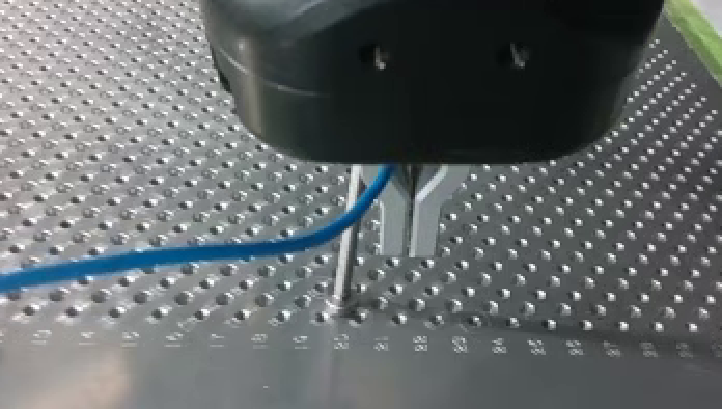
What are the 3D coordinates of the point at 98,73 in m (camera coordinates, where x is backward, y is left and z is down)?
(-0.467, 0.193, -0.096)

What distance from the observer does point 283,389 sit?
28.6 centimetres

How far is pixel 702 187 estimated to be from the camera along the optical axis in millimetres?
438

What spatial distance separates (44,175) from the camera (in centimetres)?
37.6

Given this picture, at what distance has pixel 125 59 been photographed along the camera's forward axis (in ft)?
1.581

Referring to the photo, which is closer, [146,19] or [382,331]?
[382,331]

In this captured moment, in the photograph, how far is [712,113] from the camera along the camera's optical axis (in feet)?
1.694

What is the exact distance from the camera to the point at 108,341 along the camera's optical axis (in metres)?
0.295

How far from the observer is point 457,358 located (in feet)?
1.015

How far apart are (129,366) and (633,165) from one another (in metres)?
0.355

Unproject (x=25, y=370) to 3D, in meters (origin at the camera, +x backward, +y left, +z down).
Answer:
(-0.279, 0.149, 0.074)

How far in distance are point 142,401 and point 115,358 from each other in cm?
2.8

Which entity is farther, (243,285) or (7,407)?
(243,285)

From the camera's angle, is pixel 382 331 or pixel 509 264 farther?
pixel 509 264

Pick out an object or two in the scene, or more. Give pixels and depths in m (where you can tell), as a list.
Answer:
- blue cable (173, 254)
- thin post (347, 246): 0.296 m

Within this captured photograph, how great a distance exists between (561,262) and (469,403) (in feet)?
0.382

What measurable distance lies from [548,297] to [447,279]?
0.056 metres

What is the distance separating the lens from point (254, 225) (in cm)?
36.3
